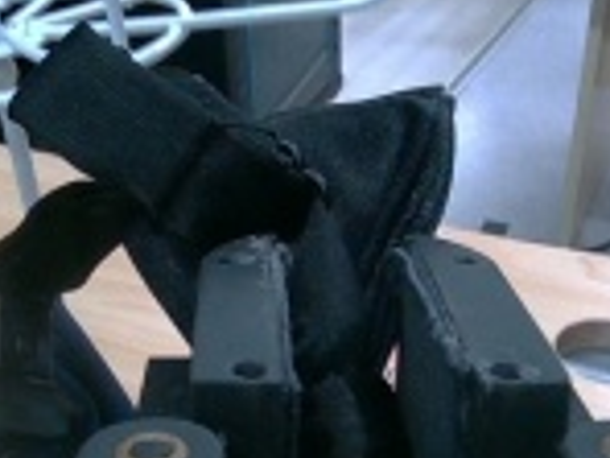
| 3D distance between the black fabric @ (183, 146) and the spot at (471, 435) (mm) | 51 |
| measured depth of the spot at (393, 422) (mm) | 94 |
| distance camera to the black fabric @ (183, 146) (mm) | 108 |
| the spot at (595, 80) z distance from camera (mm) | 1499 |
